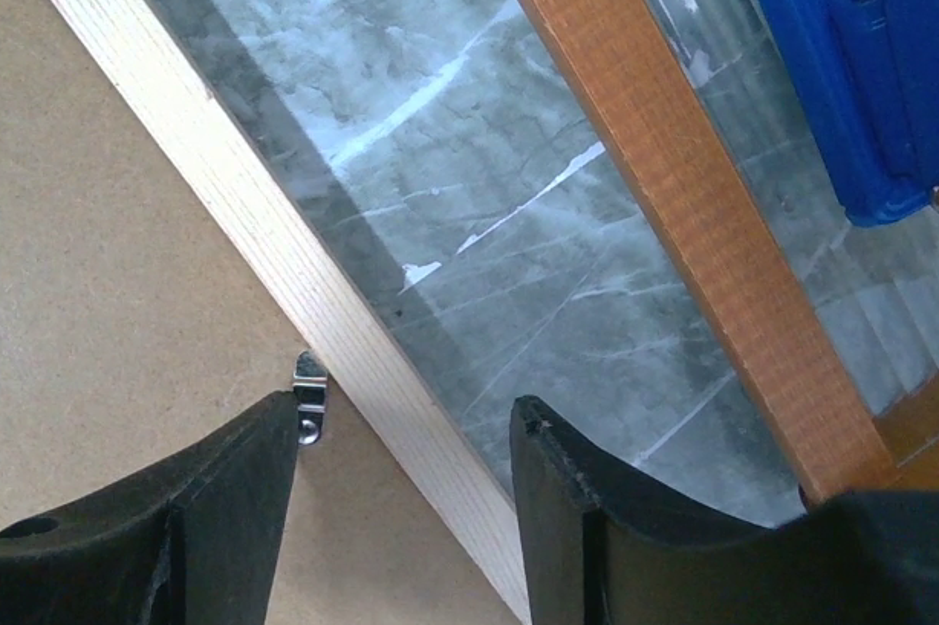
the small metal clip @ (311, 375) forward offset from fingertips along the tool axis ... 0.7 cm.
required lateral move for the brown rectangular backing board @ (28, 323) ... Left.
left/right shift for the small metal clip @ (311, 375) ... Left by 2.1 cm.
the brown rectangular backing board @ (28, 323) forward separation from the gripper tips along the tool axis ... 1.0 cm.
